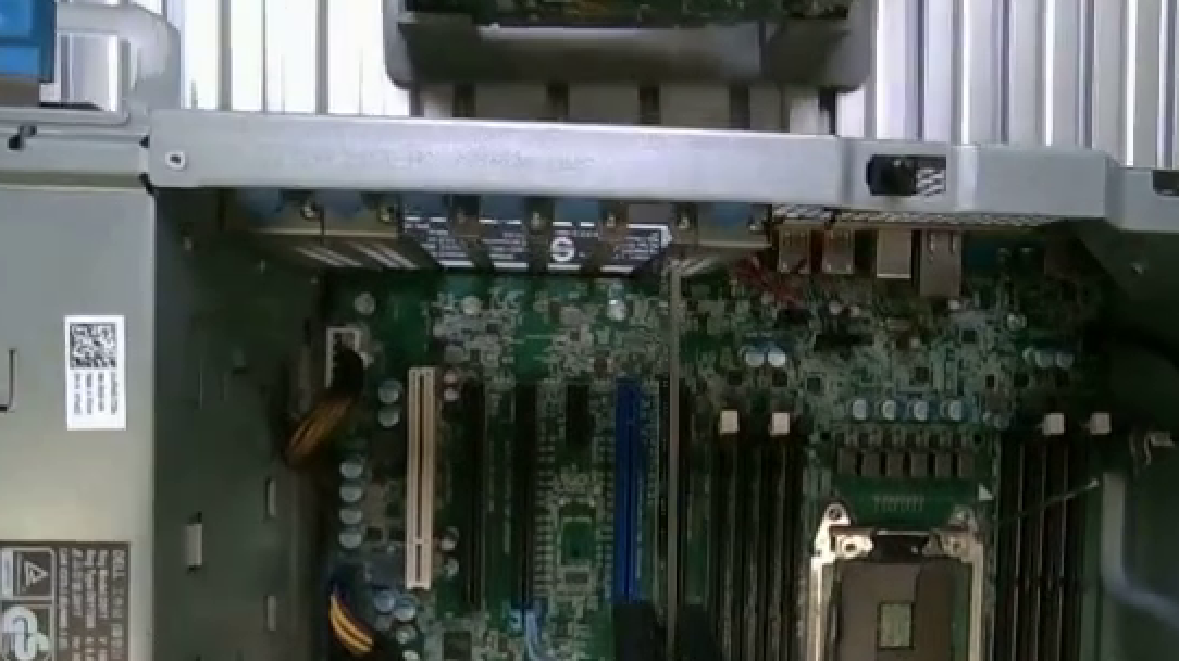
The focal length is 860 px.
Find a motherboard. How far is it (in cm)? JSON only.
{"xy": [847, 405], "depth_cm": 35.7}
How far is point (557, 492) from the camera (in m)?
0.351
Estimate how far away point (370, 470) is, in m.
0.343
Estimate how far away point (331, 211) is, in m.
0.229
